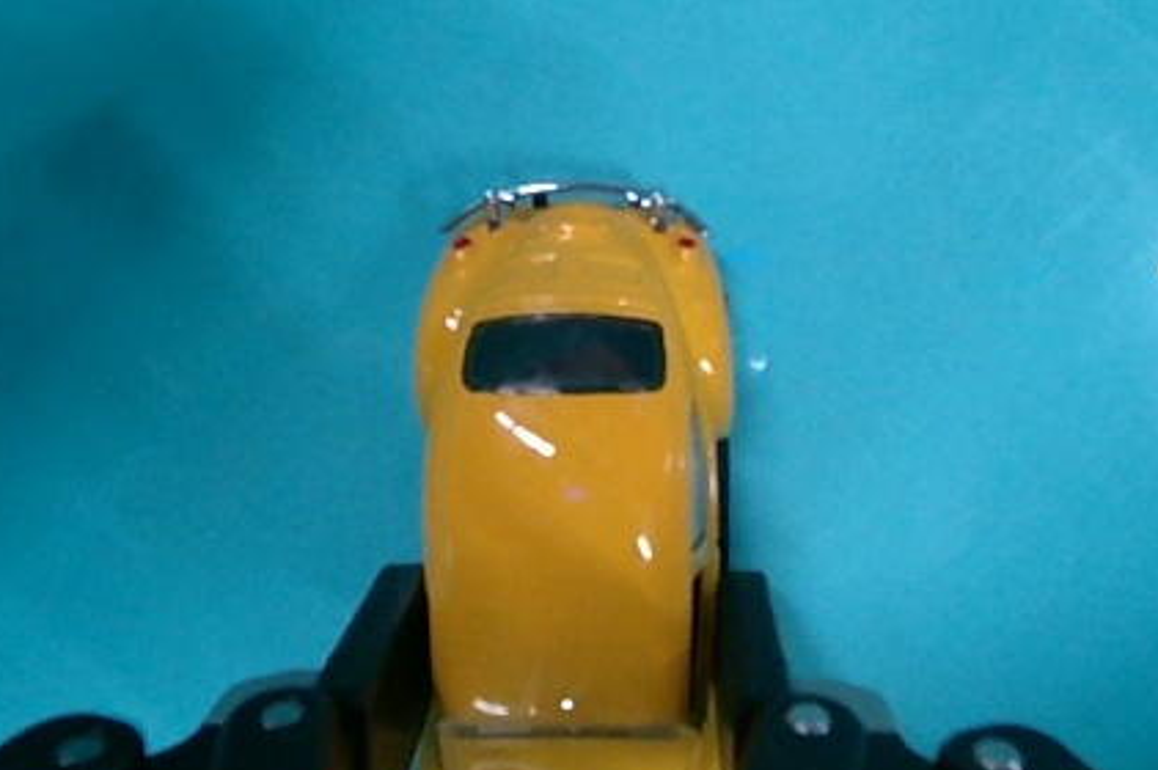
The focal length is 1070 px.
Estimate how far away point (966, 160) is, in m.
0.167
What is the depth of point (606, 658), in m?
0.136
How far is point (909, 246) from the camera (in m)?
0.168
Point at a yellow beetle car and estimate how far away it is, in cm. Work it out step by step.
Position in the image: (576, 334)
Edge pixels: (424, 541), (724, 541)
Size in pixels = 724 - 424 = 300 px
Physical size ~ 4.1 cm
Depth = focal length * physical size / size in pixels = 1070 * 4.1 / 300 = 14.6 cm
